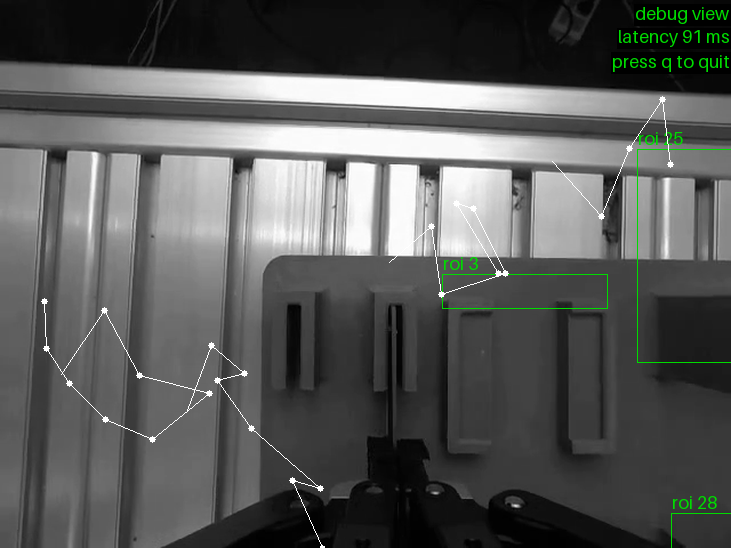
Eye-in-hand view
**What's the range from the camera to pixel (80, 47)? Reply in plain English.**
I'd estimate 1045 mm.

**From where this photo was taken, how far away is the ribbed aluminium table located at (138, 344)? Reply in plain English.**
Its depth is about 191 mm.

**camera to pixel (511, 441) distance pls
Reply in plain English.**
I'd estimate 181 mm.

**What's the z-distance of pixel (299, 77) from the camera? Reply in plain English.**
Looks like 193 mm.

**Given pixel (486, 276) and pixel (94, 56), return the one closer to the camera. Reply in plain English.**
Pixel (486, 276) is nearer.

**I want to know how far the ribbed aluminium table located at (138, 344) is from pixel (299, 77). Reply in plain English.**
Roughly 133 mm.

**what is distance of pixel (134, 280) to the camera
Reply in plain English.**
Somewhere near 192 mm.

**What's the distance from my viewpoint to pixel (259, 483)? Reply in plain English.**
182 mm or so.

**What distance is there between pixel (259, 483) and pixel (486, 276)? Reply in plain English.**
I get 124 mm.

